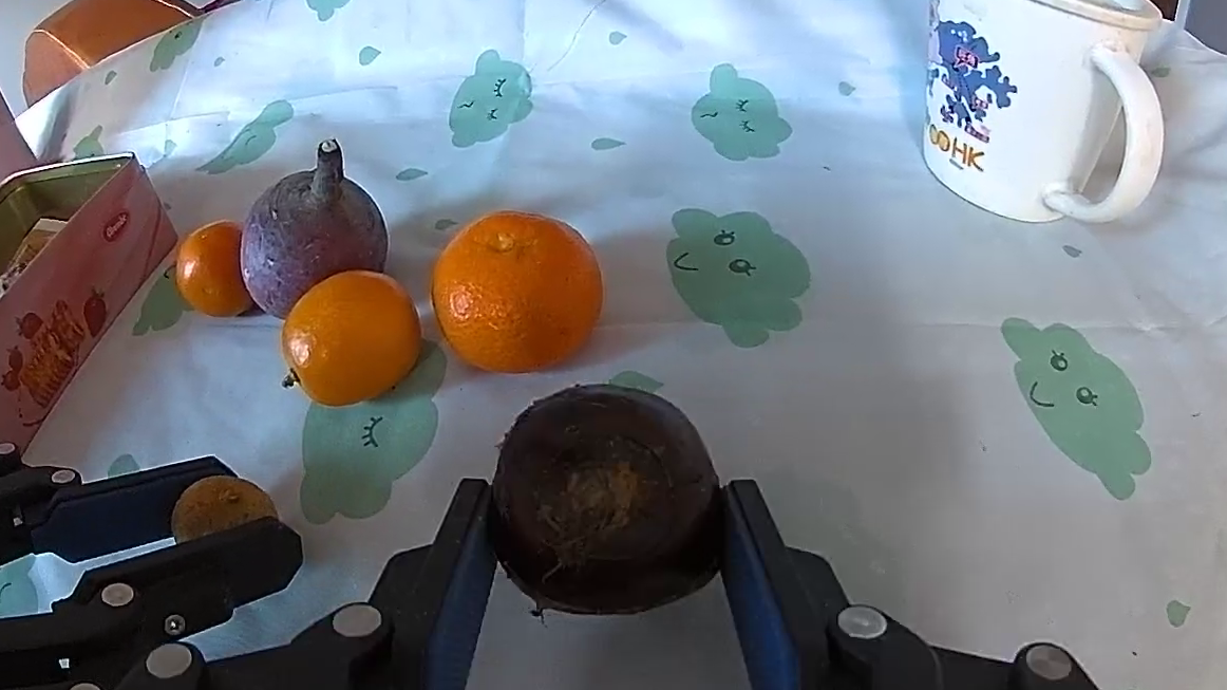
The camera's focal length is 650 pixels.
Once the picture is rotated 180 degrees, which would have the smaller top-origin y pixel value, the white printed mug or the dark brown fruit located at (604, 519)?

The dark brown fruit.

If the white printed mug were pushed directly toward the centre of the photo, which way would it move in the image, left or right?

Left.

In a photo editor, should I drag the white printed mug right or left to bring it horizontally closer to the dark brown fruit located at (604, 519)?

Left.

